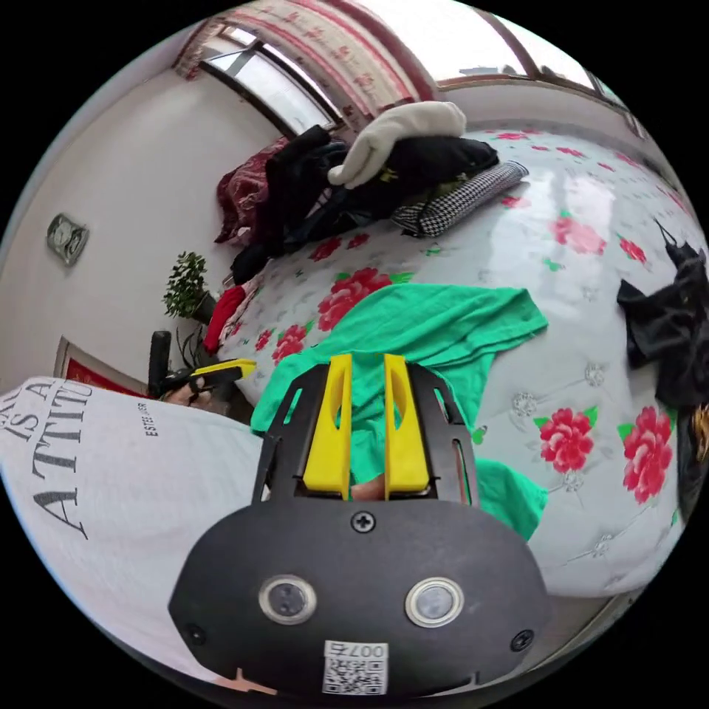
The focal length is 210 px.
Need depth of the green t-shirt at (443, 326) from the camera. (in inches) No need to be exact.
Answer: Maybe 12 inches.
Is there a plant in this image? (yes/no)
Answer: yes
